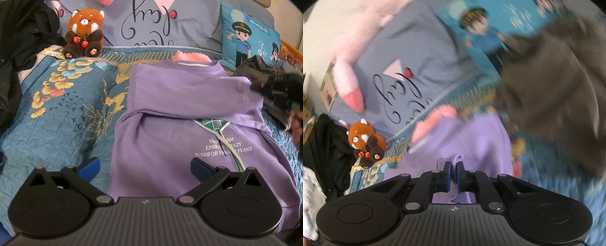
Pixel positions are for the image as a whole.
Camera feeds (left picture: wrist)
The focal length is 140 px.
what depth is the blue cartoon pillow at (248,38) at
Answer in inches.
16.8 inches.
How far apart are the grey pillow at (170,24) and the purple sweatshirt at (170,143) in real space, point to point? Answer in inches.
23.1 inches.
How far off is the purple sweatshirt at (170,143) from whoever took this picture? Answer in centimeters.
23.8 centimeters.
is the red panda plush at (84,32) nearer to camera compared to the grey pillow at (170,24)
Yes.
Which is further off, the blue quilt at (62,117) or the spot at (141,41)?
The spot at (141,41).
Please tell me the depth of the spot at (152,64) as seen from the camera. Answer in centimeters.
46.8 centimeters.
